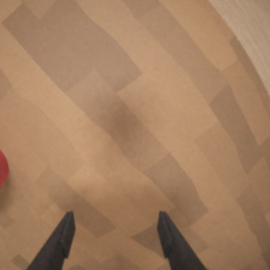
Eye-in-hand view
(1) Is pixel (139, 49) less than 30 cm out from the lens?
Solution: Yes
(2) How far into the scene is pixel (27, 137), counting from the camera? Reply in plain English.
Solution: 18.0 cm.
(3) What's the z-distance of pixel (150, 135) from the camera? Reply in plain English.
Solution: I'd say 19.6 cm.
